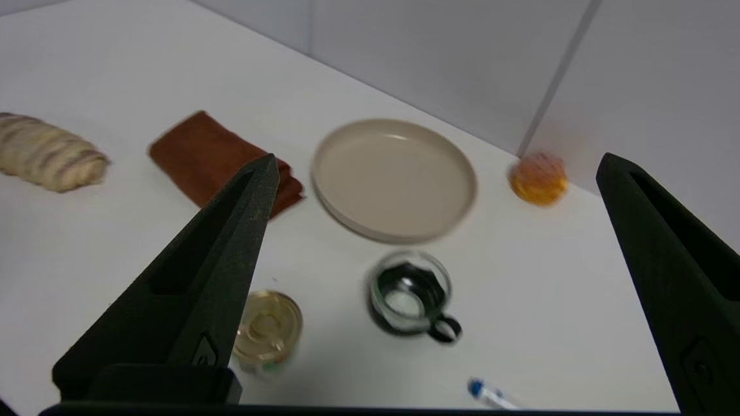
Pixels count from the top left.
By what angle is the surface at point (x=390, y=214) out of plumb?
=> 89°.
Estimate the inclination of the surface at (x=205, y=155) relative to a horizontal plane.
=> 1°.
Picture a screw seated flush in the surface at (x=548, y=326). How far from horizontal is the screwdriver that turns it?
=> 90°.
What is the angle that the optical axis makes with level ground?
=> 47°.
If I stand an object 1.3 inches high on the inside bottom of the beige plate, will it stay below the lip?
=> No.
